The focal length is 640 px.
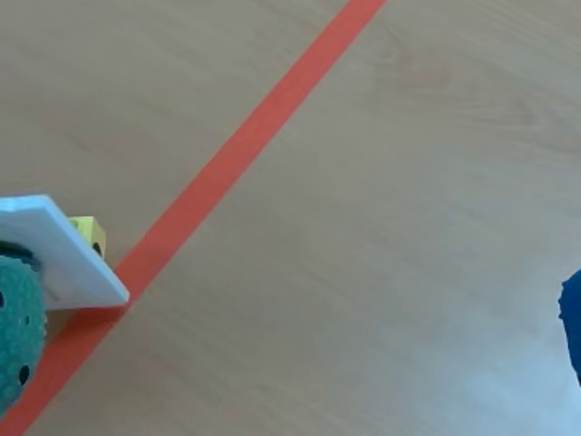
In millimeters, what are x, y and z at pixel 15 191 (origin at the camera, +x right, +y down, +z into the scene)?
(-146, -14, 360)

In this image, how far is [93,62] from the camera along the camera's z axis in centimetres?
40.5

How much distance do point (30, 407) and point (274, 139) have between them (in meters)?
0.184

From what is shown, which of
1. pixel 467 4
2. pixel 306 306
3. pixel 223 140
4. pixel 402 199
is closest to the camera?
pixel 306 306

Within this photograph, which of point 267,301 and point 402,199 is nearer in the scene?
point 267,301

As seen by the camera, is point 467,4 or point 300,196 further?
point 467,4

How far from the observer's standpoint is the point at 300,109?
14.81 inches

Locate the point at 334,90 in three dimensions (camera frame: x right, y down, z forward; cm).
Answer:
(2.7, -7.5, 38.2)

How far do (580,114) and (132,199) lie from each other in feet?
0.846

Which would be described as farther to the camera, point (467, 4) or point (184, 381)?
point (467, 4)

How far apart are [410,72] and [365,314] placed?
159 millimetres

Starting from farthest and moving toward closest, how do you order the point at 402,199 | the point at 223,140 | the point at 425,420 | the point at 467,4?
1. the point at 467,4
2. the point at 223,140
3. the point at 402,199
4. the point at 425,420

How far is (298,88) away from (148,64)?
92 millimetres

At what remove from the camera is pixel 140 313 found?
1.041 ft

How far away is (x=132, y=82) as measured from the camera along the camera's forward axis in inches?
15.55

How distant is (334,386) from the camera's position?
0.291 m

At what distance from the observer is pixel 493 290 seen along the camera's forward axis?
12.21 inches

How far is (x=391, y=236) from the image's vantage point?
1.081 feet

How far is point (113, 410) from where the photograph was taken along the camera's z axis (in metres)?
0.293

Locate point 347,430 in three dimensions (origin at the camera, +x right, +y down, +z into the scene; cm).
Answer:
(2.6, 9.6, 28.1)

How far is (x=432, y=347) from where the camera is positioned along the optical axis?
0.976 feet

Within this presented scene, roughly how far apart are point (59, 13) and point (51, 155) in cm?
11.1

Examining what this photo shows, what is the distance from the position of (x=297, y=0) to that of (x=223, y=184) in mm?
145
